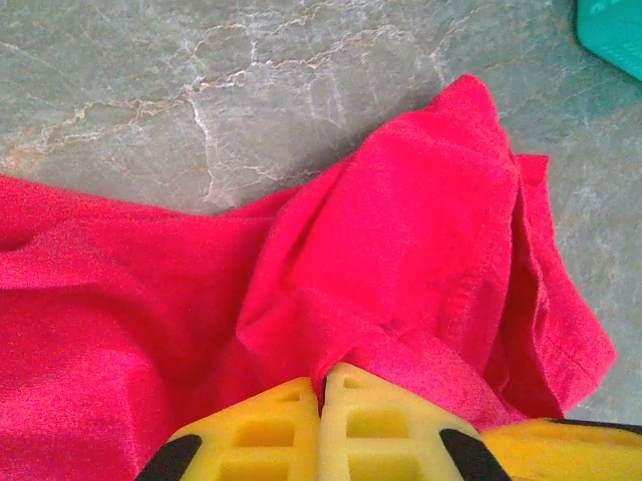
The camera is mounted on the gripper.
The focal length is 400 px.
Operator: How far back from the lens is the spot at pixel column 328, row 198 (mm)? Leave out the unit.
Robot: 157
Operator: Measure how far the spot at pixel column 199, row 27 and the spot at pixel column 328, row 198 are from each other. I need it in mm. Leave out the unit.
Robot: 83
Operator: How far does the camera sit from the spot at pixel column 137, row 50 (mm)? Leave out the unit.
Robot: 140
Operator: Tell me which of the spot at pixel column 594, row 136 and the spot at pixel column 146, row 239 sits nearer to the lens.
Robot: spot at pixel column 146, row 239
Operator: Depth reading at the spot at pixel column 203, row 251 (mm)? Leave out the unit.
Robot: 139
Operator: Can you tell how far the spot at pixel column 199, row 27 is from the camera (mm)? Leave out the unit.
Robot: 152
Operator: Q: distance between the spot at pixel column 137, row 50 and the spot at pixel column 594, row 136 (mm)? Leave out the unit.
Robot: 365
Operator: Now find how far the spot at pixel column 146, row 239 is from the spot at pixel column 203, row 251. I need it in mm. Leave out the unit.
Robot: 19
